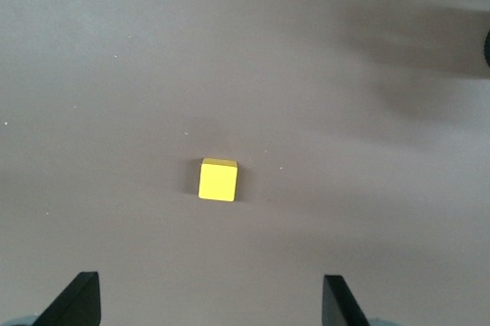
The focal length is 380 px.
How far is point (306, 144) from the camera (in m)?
0.576
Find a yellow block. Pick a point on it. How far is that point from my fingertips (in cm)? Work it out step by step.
Where the fingertips would meet: pixel (215, 284), depth ≈ 16.4 cm
Yellow block: pixel (219, 173), depth ≈ 52.6 cm
Ahead = object depth − fingertip depth = 52.6 − 16.4 = 36.2 cm
Right of the fingertips ≈ -1.8 cm
Down from the fingertips ≈ -2.2 cm
Straight-line distance = √(ahead² + right² + down²) = √(36.2² + (-1.8)² + (-2.2)²) = 36.3 cm
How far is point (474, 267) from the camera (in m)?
0.611
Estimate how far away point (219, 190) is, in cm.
53.0
